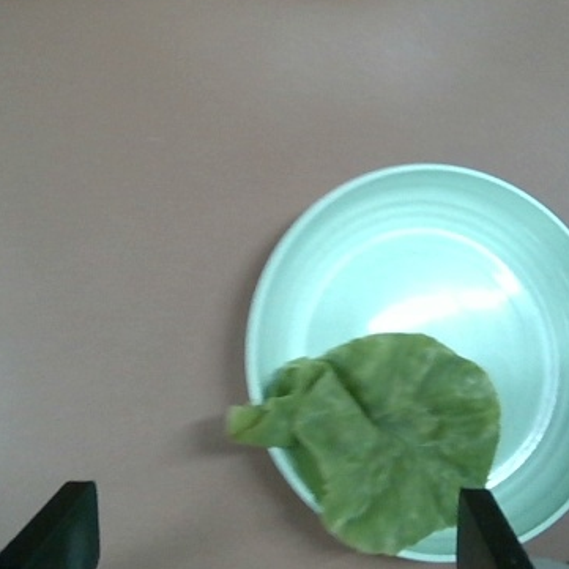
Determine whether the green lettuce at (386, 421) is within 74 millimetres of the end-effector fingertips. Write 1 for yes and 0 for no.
0
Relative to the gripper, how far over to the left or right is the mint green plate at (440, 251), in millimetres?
right by 78 millimetres
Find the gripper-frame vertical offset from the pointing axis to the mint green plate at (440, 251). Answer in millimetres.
up by 66 millimetres
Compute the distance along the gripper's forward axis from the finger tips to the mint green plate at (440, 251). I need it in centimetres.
approximately 17.8 centimetres
